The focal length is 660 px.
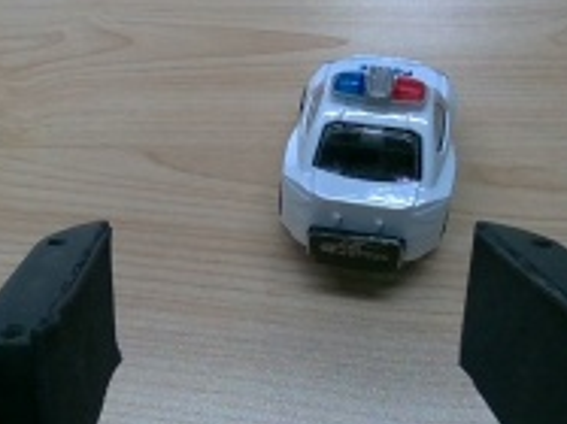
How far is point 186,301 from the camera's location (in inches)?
6.47

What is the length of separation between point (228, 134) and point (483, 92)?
77mm

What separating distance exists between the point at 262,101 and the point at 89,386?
0.438 ft

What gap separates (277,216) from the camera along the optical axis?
0.585 ft

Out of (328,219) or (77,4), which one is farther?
(77,4)

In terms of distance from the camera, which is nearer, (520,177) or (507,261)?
(507,261)

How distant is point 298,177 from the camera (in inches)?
6.00

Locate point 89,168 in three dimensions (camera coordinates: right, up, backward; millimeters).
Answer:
(-57, 13, -191)

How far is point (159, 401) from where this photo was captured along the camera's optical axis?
14.9cm

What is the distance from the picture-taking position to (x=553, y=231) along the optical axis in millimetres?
173

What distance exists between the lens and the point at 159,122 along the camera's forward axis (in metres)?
0.20

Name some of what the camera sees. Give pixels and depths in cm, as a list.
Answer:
- small white toy police car (371, 168): 15.4 cm

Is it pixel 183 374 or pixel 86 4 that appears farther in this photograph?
pixel 86 4

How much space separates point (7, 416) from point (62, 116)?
15.2 centimetres

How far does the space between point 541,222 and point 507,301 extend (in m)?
0.09

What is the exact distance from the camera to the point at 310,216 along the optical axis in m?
0.15

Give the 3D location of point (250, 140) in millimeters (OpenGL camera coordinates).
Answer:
(-10, 21, -195)

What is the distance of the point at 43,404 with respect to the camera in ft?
0.22
